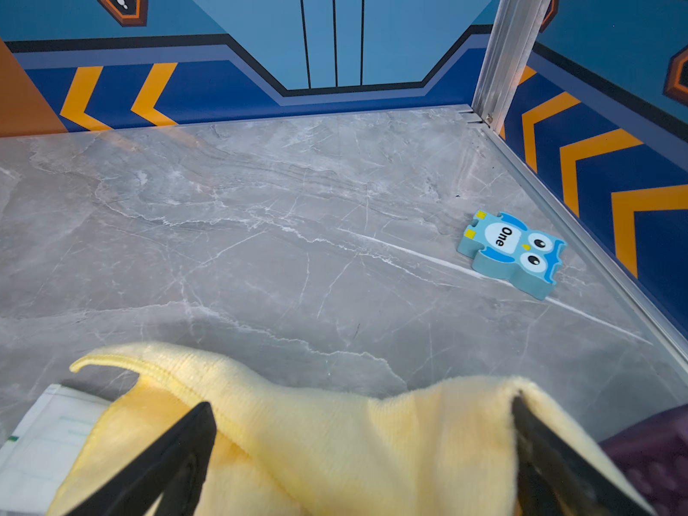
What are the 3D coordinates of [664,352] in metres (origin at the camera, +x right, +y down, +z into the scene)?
(0.212, 0.058, 0.182)

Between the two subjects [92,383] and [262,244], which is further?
[262,244]

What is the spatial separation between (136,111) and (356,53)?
0.984 ft

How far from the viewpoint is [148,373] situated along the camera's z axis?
0.155m

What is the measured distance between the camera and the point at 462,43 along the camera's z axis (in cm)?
38.7

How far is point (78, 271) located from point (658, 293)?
1.567 feet

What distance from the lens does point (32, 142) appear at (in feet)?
1.151

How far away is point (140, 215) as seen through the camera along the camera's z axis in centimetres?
27.0

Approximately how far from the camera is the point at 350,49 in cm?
37.5

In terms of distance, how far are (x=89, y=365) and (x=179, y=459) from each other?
0.155 m

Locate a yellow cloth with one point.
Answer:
(334,429)

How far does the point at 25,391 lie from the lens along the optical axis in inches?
7.03

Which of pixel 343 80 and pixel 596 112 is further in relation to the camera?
pixel 343 80

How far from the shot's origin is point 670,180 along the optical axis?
22.4 centimetres

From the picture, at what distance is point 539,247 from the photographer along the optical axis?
21.7 cm

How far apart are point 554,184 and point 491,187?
0.381 ft

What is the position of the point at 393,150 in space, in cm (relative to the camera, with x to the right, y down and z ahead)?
(5.7, -11.6, 33.0)

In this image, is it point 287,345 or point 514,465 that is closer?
point 514,465
